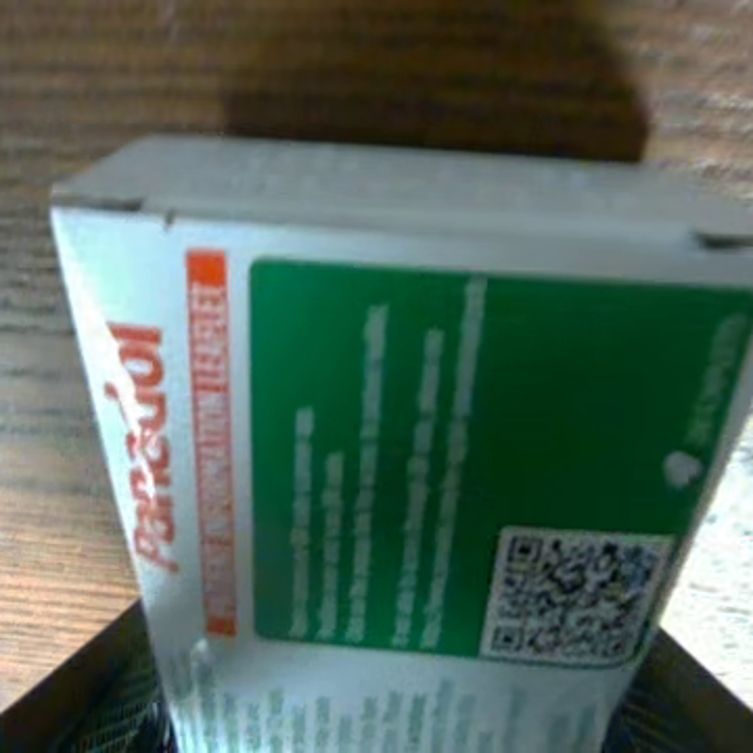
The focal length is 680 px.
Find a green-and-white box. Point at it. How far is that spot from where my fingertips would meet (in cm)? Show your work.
Where the fingertips would meet: at (345, 623), depth ≈ 9.5 cm
Green-and-white box: at (425, 346), depth ≈ 4.7 cm
Forward = object depth - fingertip depth = 4.7 - 9.5 = -4.8 cm
Right of the fingertips ≈ 0.6 cm
Down from the fingertips ≈ -3.7 cm
Straight-line distance = √(forward² + right² + down²) = √((-4.8)² + 0.6² + (-3.7)²) = 6.1 cm
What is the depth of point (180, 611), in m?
0.061
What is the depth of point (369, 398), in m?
0.049
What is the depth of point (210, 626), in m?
0.062
